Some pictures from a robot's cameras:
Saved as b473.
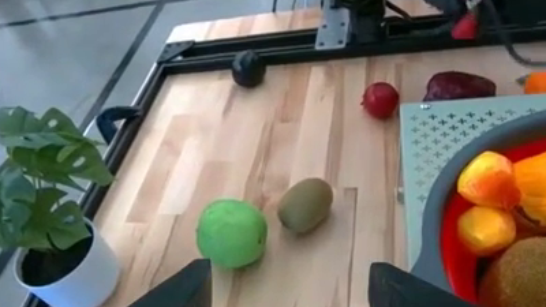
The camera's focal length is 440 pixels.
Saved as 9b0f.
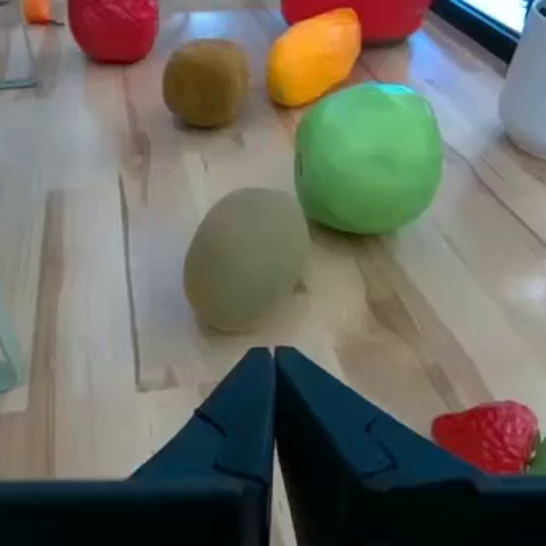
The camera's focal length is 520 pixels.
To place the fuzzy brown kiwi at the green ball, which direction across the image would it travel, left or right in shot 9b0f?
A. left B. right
B
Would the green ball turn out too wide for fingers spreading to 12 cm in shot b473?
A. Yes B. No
B
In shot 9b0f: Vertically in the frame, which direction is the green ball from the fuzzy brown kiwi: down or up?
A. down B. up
B
